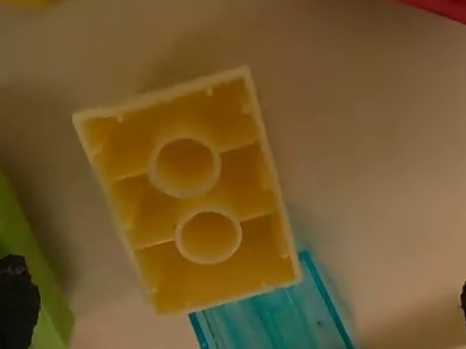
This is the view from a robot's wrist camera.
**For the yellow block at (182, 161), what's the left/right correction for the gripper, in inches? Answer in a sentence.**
Measured sideways from the fingers, the position of the yellow block at (182, 161) is 0.5 in to the left.

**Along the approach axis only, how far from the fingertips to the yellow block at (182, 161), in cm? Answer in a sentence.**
To be level with the yellow block at (182, 161), the gripper must still advance 1.2 cm.

